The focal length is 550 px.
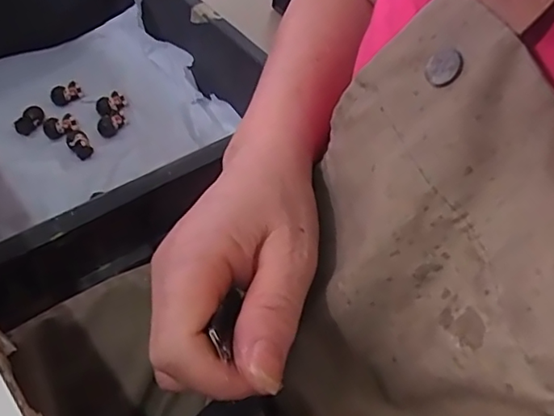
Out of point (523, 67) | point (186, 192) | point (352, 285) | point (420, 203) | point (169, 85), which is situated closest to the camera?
point (523, 67)

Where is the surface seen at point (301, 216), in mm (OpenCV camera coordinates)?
(10, 3, 237)

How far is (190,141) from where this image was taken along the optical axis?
671 millimetres

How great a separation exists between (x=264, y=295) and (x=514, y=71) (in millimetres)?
111

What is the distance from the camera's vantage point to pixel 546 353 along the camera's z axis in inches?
6.52

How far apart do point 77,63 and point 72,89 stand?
0.183ft

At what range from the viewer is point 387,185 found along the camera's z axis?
0.200 m

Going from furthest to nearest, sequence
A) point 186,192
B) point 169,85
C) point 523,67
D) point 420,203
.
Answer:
point 169,85
point 186,192
point 420,203
point 523,67

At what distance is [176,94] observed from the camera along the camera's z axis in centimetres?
70.3

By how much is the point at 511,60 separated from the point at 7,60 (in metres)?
0.716

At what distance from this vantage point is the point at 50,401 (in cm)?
35.7

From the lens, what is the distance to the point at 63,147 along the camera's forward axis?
0.639 meters

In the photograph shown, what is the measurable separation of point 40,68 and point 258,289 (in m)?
0.642

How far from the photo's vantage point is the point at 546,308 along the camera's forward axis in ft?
0.536

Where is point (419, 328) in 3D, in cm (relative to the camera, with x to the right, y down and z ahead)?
(5.2, 4.4, 21.4)

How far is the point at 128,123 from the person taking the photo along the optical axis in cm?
67.8

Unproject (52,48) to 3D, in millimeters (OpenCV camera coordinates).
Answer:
(-319, -226, 750)

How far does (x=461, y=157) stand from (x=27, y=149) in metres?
0.578

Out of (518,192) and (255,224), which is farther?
(255,224)

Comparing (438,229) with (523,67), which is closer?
(523,67)

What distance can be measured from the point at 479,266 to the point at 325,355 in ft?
0.282

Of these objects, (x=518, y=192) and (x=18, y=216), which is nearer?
(x=518, y=192)

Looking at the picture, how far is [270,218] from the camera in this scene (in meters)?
0.224
